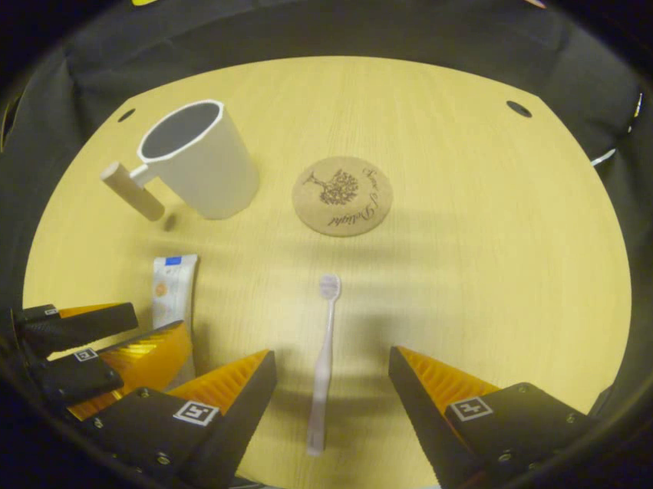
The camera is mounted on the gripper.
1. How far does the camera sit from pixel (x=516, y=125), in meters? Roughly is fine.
0.25 meters
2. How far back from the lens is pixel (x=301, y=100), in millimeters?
292 millimeters
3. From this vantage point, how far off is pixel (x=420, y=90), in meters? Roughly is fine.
0.29 meters
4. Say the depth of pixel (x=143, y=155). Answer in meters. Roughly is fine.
0.13 meters
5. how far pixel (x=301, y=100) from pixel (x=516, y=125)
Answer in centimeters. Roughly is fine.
33 centimeters
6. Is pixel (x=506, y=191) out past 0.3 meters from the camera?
no
